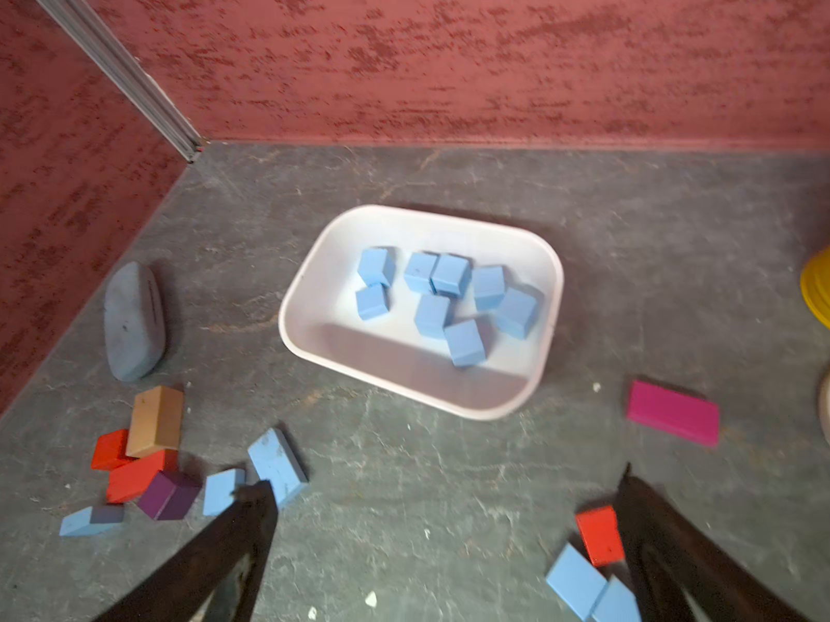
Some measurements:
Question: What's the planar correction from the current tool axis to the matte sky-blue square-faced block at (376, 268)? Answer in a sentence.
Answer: To line the gripper up with the matte sky-blue square-faced block at (376, 268) in its own frame, it should move 7.1 centimeters to the left and 4.6 centimeters down.

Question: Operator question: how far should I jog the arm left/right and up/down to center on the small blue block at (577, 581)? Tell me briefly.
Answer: Roughly 9.2 centimeters to the right and 17.5 centimeters down.

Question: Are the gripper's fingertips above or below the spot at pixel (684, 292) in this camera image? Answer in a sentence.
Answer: The gripper's fingertips appear below the spot at pixel (684, 292) in the camera image.

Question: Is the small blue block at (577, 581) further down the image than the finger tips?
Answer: Yes.

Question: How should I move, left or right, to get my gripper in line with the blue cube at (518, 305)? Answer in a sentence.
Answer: Pretty sure it's right.

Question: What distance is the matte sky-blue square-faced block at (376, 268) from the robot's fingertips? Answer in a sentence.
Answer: The fingertips are 29.9 centimeters from the matte sky-blue square-faced block at (376, 268).

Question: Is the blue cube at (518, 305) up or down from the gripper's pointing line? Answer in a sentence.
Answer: In the tool frame, pointing straight at the blue cube at (518, 305) requires the gripper to move down.

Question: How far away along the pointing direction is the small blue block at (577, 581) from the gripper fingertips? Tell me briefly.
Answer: 7.2 centimeters or so.

